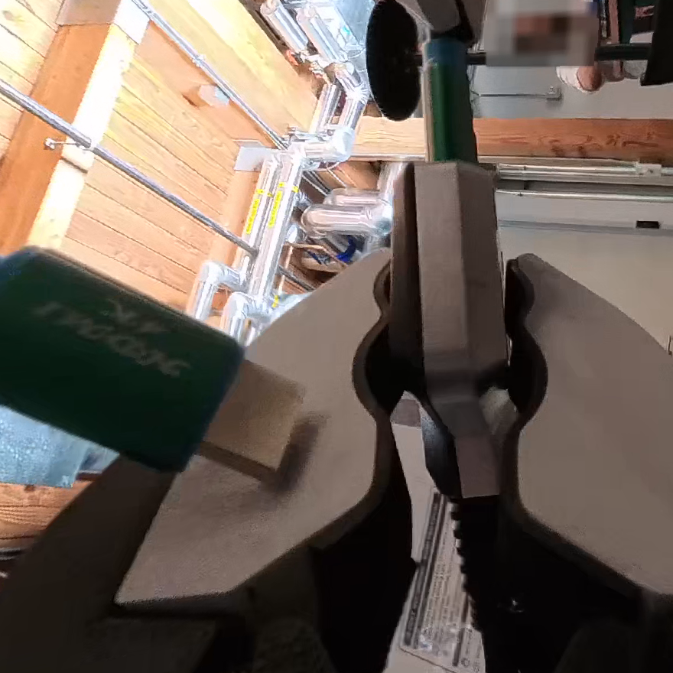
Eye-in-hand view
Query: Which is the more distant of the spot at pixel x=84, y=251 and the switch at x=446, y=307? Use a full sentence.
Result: Of the spot at pixel x=84, y=251 and the switch at x=446, y=307, the one farther from the camera is the spot at pixel x=84, y=251.
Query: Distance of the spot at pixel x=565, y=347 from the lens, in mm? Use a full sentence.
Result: In this image, the depth of the spot at pixel x=565, y=347 is roughly 92 mm.
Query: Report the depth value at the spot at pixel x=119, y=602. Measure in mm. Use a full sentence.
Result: The depth of the spot at pixel x=119, y=602 is 71 mm.
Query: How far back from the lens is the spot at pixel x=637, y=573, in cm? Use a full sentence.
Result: From where the picture was taken, the spot at pixel x=637, y=573 is about 6 cm away.
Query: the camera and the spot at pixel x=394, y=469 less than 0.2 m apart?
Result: yes
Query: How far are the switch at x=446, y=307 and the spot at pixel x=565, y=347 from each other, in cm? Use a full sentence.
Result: The distance of the switch at x=446, y=307 from the spot at pixel x=565, y=347 is about 2 cm.
